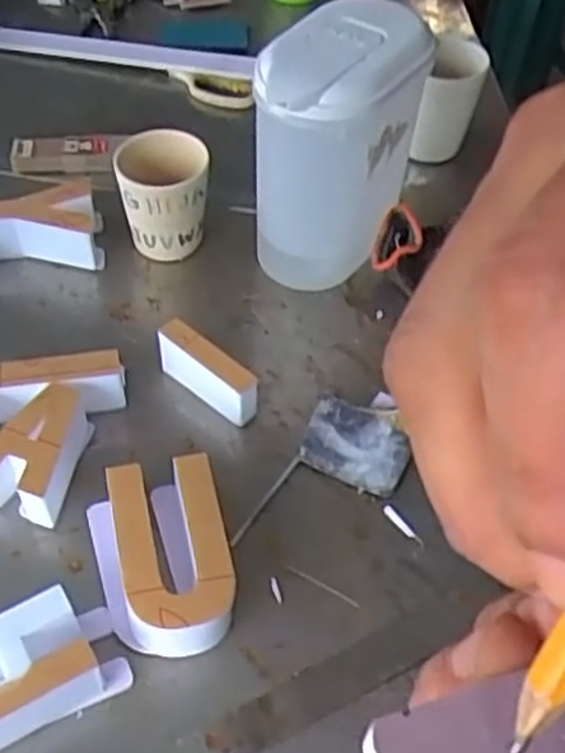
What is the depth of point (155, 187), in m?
0.67
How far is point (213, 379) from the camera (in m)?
0.60
